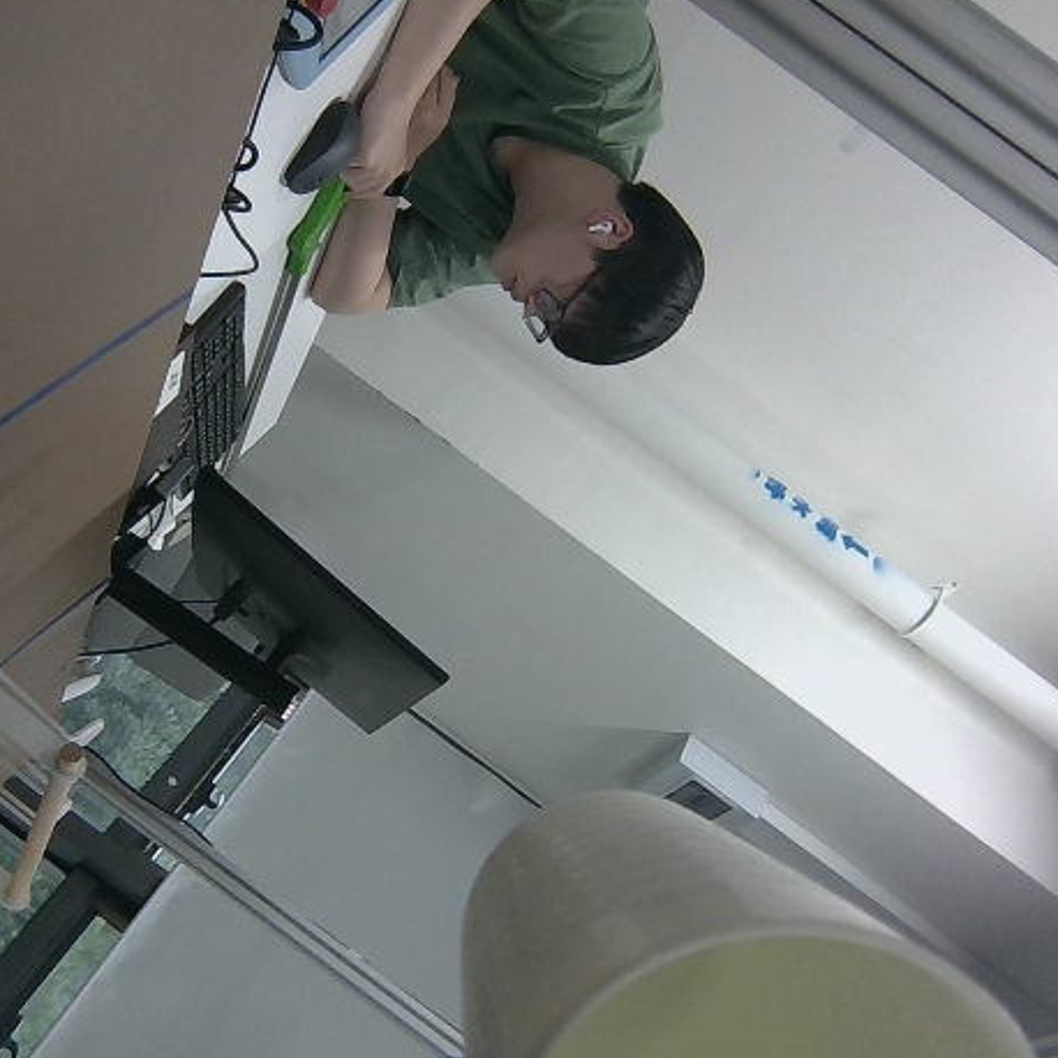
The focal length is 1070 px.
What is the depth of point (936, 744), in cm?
251.6
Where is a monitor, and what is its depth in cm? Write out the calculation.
Pixel: (317, 631)
Edges: (193, 524), (405, 709)
Span in the image = √((405 - 193)² + (709 - 524)²) = 281 px
Physical span ≈ 31.2 cm
Depth = focal length · physical span / span in the image = 1070 · 31.2 / 281 = 118.8 cm
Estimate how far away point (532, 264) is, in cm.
134.0
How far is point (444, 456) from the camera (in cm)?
247.8
